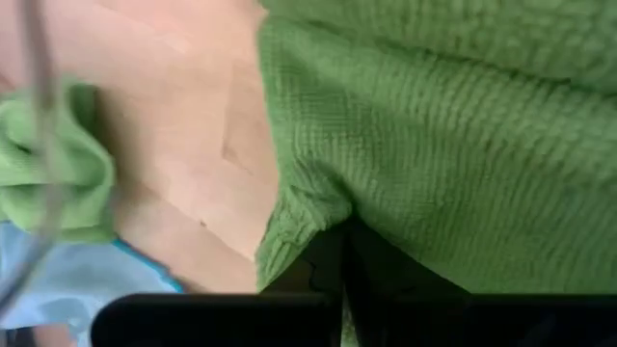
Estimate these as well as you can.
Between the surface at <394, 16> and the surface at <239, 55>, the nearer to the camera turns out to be the surface at <394, 16>.
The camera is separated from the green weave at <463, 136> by 87 millimetres.
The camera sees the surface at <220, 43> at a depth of 137 millimetres.
